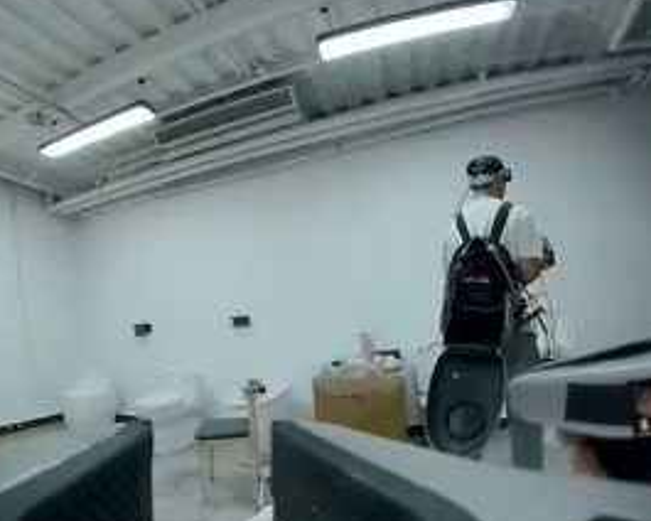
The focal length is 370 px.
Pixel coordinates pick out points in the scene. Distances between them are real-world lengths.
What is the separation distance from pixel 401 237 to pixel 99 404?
11.194 feet

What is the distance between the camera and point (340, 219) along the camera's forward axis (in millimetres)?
3516

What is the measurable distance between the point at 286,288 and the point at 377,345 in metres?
0.975

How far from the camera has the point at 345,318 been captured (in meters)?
3.404

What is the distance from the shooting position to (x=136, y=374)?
3737 millimetres

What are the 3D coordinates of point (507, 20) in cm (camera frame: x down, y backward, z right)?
(-180.5, -261.5, 152.1)

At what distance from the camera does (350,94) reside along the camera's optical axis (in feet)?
11.061

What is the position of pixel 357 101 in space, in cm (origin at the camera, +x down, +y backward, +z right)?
(-153.3, -353.4, 36.0)

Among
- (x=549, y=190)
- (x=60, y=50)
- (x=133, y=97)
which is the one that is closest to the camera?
(x=60, y=50)

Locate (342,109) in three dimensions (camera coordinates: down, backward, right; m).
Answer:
(-1.514, -3.653, 0.219)

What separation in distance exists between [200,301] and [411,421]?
7.560ft

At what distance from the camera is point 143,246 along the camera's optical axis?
3909mm

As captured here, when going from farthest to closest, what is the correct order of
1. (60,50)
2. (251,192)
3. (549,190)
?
(251,192) → (549,190) → (60,50)

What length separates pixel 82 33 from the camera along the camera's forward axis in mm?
1843

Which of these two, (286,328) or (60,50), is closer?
(60,50)

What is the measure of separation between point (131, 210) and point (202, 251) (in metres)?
1.181

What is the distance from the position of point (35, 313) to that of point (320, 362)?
10.836 feet

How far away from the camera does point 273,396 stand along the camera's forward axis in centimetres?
287.1

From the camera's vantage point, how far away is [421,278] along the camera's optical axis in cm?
332.8

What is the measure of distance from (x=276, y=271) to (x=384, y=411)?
5.551 ft

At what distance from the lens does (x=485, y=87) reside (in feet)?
9.467

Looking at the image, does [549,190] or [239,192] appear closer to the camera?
[549,190]

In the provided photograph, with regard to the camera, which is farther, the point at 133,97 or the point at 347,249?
the point at 347,249
